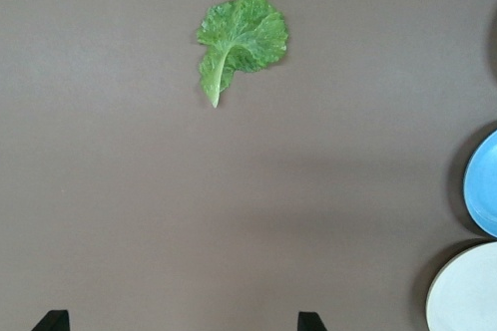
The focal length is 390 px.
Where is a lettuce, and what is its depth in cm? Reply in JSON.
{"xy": [243, 33], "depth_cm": 56.5}
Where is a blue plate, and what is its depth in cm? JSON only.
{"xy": [494, 178], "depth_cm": 60.5}
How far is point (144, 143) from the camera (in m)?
0.619
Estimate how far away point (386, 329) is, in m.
0.677
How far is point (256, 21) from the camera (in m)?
0.565
